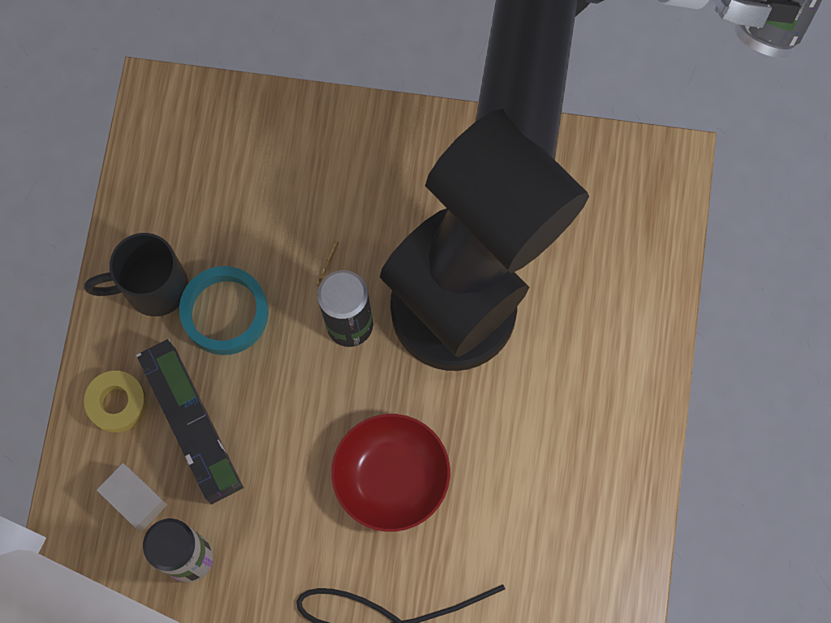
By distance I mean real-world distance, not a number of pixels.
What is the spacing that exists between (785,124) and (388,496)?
1431mm

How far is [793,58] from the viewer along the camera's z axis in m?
2.844

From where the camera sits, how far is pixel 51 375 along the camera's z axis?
2.714 meters

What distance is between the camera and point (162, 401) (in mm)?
1679

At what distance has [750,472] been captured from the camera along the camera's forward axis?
2646 millimetres

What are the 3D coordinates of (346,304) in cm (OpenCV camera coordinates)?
(-7.3, -0.7, 161.3)

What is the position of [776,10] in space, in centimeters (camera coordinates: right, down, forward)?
(39.4, -32.9, 168.4)

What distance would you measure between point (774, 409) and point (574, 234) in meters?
1.040

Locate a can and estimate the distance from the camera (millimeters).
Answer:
[178,550], 1549 millimeters

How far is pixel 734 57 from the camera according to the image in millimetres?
2847

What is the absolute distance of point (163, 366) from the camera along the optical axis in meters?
1.689

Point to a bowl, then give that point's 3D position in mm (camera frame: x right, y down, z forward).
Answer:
(390,472), at (-27, 177, 1697)

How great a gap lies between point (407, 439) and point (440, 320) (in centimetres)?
17.2

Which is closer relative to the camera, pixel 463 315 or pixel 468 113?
pixel 463 315

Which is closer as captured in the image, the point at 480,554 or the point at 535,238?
the point at 535,238

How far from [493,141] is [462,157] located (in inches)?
1.32

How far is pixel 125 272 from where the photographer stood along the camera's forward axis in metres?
1.743

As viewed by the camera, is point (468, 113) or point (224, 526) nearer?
point (224, 526)

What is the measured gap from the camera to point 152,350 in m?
1.694
